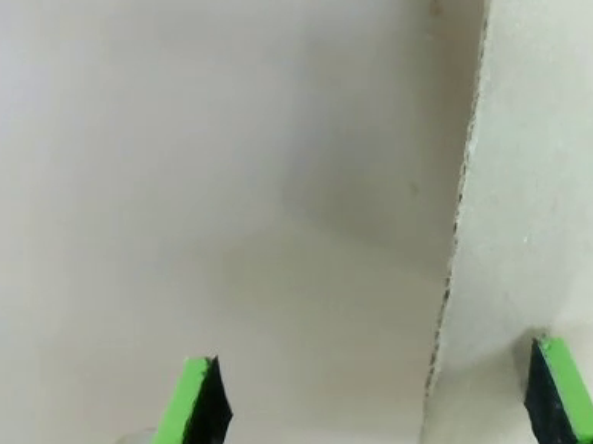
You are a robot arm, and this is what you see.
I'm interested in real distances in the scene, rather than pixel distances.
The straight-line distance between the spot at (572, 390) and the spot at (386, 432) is 21cm.
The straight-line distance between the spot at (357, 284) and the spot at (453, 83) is 12cm.
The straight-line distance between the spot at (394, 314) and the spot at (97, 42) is 22cm.
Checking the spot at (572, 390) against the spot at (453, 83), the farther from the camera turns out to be the spot at (453, 83).
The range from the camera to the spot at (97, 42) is 28cm.
